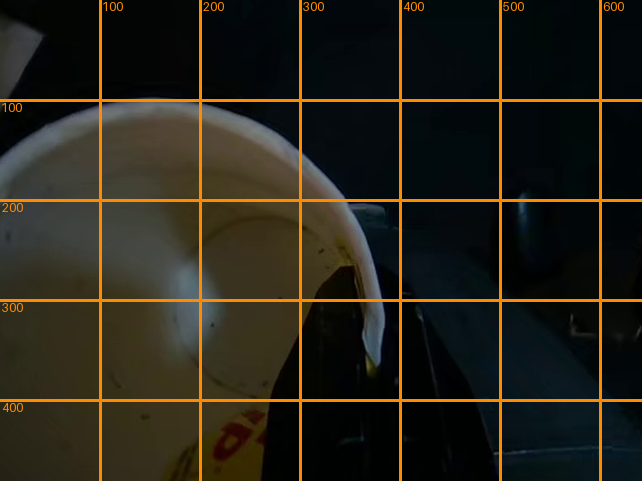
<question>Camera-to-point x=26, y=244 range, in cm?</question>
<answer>9.2 cm.</answer>
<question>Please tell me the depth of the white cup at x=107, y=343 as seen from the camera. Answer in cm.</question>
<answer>13.0 cm.</answer>
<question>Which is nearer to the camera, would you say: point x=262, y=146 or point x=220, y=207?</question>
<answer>Point x=262, y=146.</answer>
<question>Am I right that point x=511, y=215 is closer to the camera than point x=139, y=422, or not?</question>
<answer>No.</answer>
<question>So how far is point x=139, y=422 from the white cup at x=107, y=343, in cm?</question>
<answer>2.1 cm.</answer>
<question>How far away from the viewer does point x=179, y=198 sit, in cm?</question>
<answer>12.5 cm.</answer>
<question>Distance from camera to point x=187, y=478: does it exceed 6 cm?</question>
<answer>Yes.</answer>
